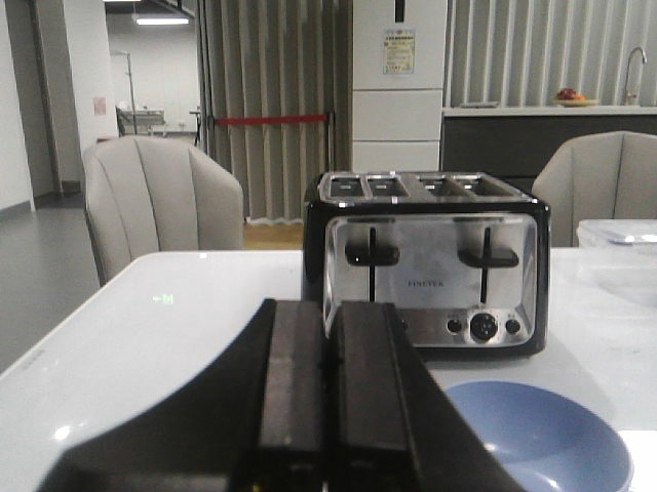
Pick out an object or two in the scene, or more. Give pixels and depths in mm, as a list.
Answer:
- blue bowl (539, 436): 389 mm
- toaster (431, 261): 512 mm

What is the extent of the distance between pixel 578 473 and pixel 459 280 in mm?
203

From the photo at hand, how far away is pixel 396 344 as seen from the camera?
98 millimetres

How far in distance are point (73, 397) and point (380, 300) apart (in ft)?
1.03

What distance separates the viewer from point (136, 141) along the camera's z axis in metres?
1.50

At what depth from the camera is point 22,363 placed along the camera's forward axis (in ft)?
1.81

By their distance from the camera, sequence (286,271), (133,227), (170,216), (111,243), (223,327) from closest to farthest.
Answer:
(223,327) < (286,271) < (111,243) < (133,227) < (170,216)

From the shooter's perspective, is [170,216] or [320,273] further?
[170,216]

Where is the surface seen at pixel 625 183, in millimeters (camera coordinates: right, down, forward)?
(947, -125, 1623)

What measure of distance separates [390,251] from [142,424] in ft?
1.45

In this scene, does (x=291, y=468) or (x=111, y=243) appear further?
(x=111, y=243)

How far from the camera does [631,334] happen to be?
23.79 inches

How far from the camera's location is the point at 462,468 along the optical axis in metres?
0.07

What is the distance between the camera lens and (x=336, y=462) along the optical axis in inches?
2.87

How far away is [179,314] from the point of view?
66.8 cm

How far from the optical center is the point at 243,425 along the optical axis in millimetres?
71

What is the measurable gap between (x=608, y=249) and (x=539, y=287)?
0.29m

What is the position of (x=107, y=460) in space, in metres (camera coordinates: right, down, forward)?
(-0.027, 0.029, 0.062)
